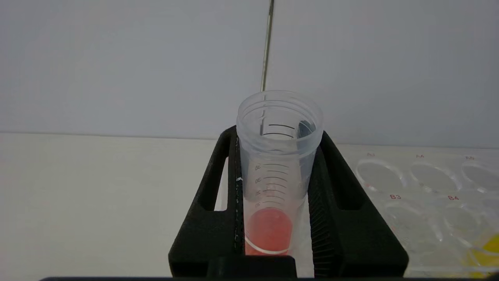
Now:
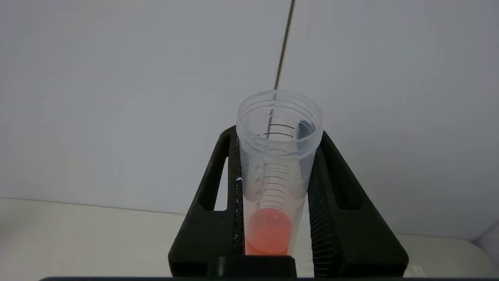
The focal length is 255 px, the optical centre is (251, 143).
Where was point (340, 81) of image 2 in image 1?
out of view
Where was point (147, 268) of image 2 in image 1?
[103, 202]
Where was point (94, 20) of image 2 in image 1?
out of view
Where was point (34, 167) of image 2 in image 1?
out of view
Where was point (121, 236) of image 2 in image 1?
[66, 165]
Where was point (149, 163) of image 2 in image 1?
[94, 41]
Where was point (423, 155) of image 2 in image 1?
out of view
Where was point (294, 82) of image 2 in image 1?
out of view
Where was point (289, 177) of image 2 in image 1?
moved
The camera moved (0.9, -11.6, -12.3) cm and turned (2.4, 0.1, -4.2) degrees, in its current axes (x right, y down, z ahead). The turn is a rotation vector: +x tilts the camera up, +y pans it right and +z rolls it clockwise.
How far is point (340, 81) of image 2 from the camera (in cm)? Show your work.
Same point in image 1: out of view, so can't triangulate
Depth ≈ 27.1 cm
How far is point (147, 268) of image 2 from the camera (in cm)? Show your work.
Same point in image 1: (103, 202)
Lens distortion: small
Without the rotation = (103, 202) rotated by (-2.4, -0.1, 4.2) degrees = (97, 202)
Parallax in y = 202 - 268 = -66 px
Pixels from centre = 202 - 143 = 59 px
Depth = (focal length × move down - pixels from centre × move ahead) / parallax = (255 × (-11.6) - 59 × (-12.3)) / (-66) = (-2958 - (-725.7)) / (-66) = -2232.3 / (-66) = 33.8 cm
